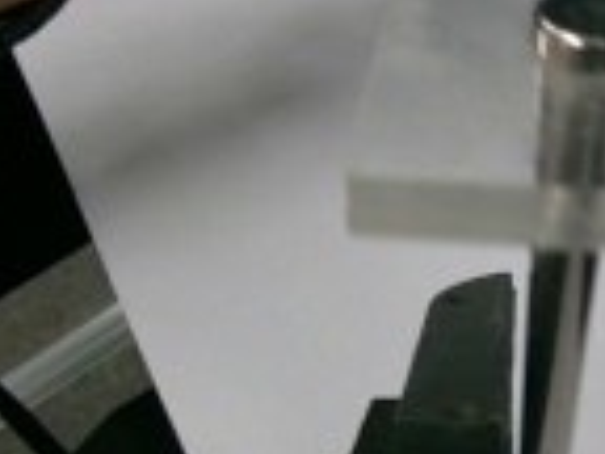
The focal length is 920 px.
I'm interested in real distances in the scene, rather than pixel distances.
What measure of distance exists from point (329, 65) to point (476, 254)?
13.0cm

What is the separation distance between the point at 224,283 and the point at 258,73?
0.114 meters

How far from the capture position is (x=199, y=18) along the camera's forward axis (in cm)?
42.5

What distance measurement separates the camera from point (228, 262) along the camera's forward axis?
0.281m

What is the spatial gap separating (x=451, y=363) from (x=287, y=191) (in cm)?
21.1

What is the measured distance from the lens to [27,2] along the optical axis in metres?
0.315

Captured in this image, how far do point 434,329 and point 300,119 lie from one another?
23.5 cm

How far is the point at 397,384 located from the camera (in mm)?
213

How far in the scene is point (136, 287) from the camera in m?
0.295

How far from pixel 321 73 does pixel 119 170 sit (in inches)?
3.16

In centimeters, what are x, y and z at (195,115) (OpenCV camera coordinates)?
(-3.7, -4.0, 35.9)

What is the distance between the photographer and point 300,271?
261mm

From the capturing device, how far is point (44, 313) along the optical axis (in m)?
1.545

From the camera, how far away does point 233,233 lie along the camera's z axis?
0.955 ft

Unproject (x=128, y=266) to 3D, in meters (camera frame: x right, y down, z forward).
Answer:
(-0.052, 0.013, 0.306)

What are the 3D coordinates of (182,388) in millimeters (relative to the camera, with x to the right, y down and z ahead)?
(-30, 42, 250)

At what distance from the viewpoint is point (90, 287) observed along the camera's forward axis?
153.6 cm
